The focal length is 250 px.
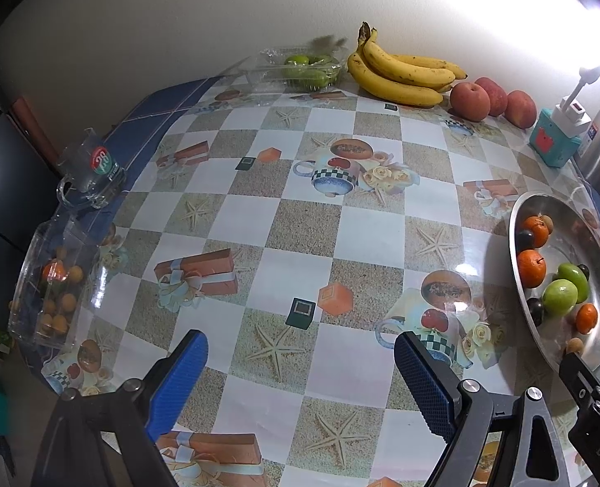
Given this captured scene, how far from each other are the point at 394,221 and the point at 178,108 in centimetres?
48.7

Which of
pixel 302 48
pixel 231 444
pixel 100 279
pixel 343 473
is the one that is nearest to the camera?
pixel 343 473

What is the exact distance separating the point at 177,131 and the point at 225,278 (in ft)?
1.005

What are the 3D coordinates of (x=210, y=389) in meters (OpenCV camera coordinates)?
(-0.077, 0.123, 0.181)

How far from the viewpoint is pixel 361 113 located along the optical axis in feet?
1.110

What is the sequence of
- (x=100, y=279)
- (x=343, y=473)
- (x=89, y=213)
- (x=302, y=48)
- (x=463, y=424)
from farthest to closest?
(x=302, y=48), (x=89, y=213), (x=100, y=279), (x=343, y=473), (x=463, y=424)

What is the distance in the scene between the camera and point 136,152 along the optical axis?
1.247ft

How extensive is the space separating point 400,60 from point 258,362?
0.485m

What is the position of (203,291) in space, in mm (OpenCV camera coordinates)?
(-92, 45, 227)

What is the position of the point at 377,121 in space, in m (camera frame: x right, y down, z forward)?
(0.111, -0.179, 0.326)

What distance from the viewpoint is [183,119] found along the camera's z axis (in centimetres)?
39.0

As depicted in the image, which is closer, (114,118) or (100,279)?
(100,279)

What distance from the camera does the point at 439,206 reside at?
247 millimetres

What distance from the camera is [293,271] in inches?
9.00

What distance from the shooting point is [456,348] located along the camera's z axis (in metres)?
0.174

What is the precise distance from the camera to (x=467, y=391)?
0.060 m

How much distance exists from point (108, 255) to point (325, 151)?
31.6 centimetres

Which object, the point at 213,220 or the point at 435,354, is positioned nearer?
the point at 435,354

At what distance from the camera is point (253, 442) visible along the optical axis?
0.506 ft

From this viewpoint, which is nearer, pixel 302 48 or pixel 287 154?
pixel 287 154

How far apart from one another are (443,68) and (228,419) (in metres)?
0.576

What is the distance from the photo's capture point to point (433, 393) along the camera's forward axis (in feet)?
0.219

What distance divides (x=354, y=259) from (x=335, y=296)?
0.041 metres
